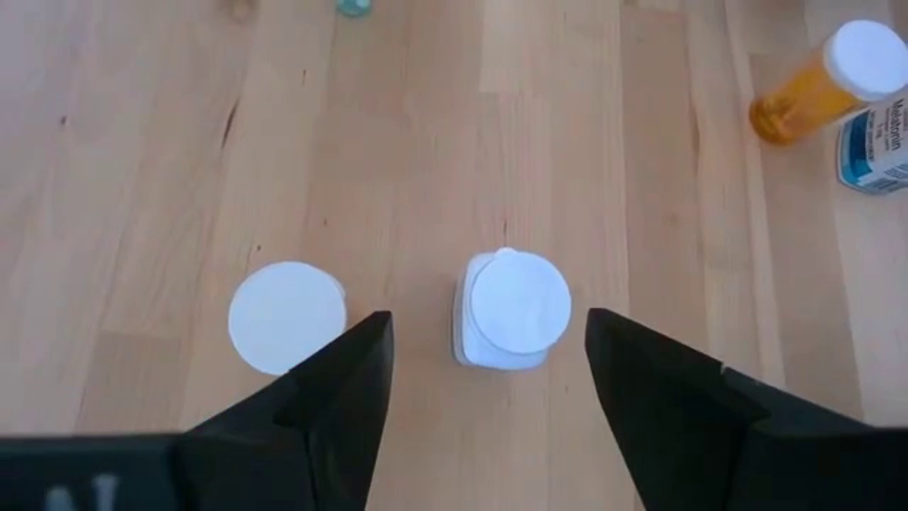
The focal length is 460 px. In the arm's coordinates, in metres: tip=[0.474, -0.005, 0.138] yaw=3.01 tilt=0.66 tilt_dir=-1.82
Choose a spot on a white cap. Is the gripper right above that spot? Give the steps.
White cap: at (285, 318)
Going straight down, the gripper lands at: (460, 356)
Error right in the picture ≈ -0.070 m
Error up in the picture ≈ 0.013 m
Picture right, in the arm's axes = (cos(yaw), sin(yaw)) = (cos(3.01), sin(3.01)) = (-0.991, 0.131)
Picture up, in the arm's axes = (-sin(yaw), cos(yaw)) = (-0.131, -0.991)
Move = error right × picture right + error up × picture up = -0.070 × (-0.991, 0.131) + 0.013 × (-0.131, -0.991) = (0.068, -0.022) m
Goal = tip + move = (0.474, -0.005) + (0.068, -0.022) = (0.542, -0.027) m
Length of the move = √(0.068² + (-0.022)²) = 0.071 m
Lined up (within 0.02 m)? 0.071 ≥ 0.02, so no
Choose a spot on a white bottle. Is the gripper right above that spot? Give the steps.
White bottle: at (512, 312)
Going straight down, the gripper lands at: (460, 356)
Error right in the picture ≈ 0.017 m
Error up in the picture ≈ 0.014 m
Picture right, in the arm's axes = (cos(yaw), sin(yaw)) = (cos(3.01), sin(3.01)) = (-0.991, 0.131)
Picture up, in the arm's axes = (-sin(yaw), cos(yaw)) = (-0.131, -0.991)
Move = error right × picture right + error up × picture up = 0.017 × (-0.991, 0.131) + 0.014 × (-0.131, -0.991) = (-0.019, -0.012) m
Goal = tip + move = (0.474, -0.005) + (-0.019, -0.012) = (0.455, -0.017) m
Length of the move = √((-0.019)² + (-0.012)²) = 0.022 m
Lined up (within 0.02 m)? 0.022 ≥ 0.02, so no
